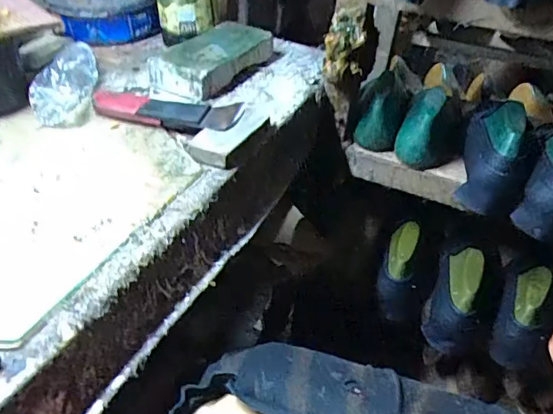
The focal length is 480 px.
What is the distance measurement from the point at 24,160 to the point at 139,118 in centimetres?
13.2

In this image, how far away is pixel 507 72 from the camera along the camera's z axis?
3.551ft

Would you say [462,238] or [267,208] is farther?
[462,238]

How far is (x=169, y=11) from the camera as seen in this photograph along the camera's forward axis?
71.6cm

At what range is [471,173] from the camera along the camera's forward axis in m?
0.664

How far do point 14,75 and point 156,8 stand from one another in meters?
0.253

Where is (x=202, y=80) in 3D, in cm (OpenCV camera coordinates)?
(-9.3, -16.0, 61.0)

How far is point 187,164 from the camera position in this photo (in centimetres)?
51.1

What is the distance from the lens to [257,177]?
0.559 metres

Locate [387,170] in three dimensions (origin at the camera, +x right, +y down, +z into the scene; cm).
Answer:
(16.5, -5.4, 71.9)

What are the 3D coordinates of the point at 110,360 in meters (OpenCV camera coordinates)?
(-0.132, 0.122, 0.386)

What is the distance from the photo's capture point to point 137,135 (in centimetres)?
55.8

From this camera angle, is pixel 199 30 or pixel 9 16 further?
pixel 199 30

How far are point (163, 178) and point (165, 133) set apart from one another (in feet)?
0.290

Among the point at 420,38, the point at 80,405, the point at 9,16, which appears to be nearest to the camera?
the point at 80,405

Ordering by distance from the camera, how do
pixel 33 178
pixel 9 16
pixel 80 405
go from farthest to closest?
pixel 9 16 → pixel 33 178 → pixel 80 405

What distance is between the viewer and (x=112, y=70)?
70.6cm

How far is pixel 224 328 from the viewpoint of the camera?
3.371 feet

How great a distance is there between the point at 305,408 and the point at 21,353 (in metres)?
0.211

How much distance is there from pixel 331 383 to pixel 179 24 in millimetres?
558

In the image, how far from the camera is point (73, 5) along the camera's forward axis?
0.746 meters

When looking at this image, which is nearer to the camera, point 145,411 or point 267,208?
point 267,208

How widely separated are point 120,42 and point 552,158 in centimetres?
64.8
